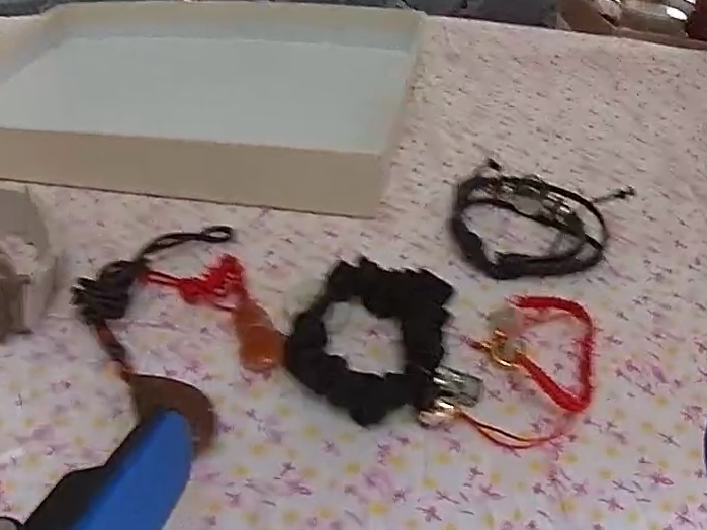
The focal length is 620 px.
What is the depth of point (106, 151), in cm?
27.0
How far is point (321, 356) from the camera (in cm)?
19.7
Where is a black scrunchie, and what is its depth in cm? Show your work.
Position in the image: (412, 298)
Endpoints: (291, 328), (442, 358)
Span in pixels = √((442 − 291)² + (358 − 328)²) = 154 px
Actual span ≈ 5.2 cm
Depth = focal length × actual span / span in pixels = 620 × 5.2 / 154 = 20.9 cm
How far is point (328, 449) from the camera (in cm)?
17.9
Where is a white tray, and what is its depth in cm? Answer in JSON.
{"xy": [227, 102], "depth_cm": 37.7}
